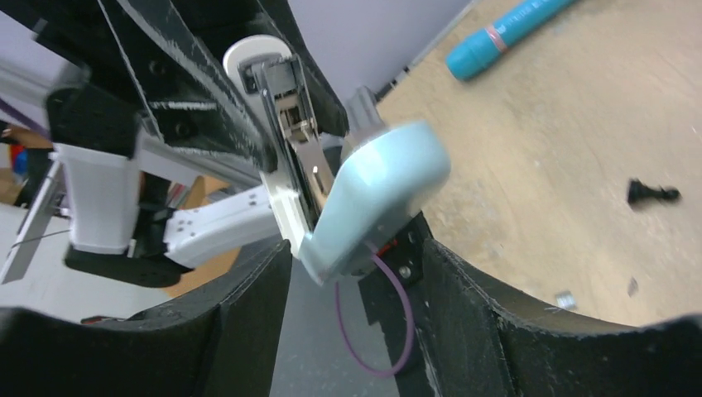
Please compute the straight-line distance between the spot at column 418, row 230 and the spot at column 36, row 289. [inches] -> 101.1
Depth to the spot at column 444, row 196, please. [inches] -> 17.8
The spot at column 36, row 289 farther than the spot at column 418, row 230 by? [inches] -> 63.4
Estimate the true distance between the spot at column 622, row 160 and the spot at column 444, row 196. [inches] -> 7.3
